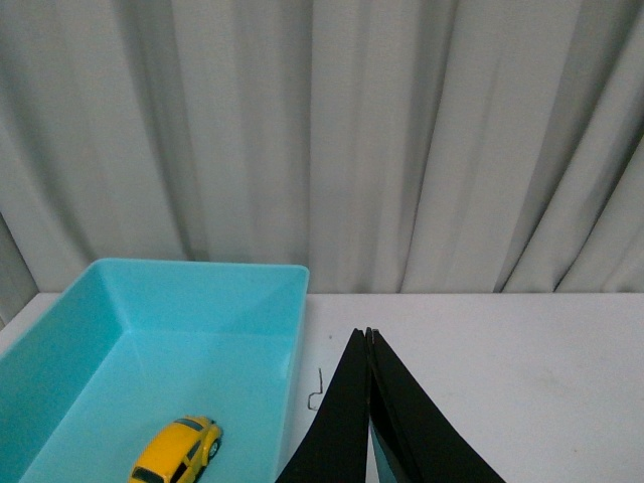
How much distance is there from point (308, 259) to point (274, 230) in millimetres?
62

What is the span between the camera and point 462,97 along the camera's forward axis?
0.390 meters

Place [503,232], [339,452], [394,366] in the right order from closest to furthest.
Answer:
1. [339,452]
2. [394,366]
3. [503,232]

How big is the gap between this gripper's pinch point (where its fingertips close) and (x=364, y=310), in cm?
43.4

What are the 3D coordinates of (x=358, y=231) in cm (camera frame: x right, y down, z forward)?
(4.5, -1.9, 49.1)

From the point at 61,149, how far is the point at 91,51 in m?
0.128

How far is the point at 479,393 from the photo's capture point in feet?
1.386

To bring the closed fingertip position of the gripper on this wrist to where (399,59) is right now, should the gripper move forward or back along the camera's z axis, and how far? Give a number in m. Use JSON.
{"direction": "forward", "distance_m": 0.271}

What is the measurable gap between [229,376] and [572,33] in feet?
1.556

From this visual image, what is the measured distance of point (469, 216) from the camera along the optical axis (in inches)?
18.62

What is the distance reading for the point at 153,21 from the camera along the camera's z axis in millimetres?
365

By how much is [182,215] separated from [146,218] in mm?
41

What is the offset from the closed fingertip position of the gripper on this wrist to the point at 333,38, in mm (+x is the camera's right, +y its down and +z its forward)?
(2, -208, 256)

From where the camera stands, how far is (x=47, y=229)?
48.4cm

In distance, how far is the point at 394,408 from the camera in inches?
2.81

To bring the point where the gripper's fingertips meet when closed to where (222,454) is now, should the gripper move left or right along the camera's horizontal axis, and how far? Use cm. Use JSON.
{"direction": "left", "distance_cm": 9.7}

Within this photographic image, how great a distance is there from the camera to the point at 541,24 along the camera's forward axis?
0.356m

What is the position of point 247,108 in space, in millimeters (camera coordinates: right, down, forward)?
(-74, -137, 396)

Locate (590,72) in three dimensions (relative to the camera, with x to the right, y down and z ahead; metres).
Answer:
(0.272, -0.177, 0.403)

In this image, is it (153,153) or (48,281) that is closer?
(153,153)

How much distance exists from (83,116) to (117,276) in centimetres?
17.3

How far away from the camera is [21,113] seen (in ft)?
1.346

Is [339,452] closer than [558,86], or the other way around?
[339,452]

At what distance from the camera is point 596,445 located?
1.232 ft

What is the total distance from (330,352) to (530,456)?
21.9 cm

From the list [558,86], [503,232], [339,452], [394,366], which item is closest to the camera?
[339,452]

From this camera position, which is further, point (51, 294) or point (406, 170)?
point (51, 294)
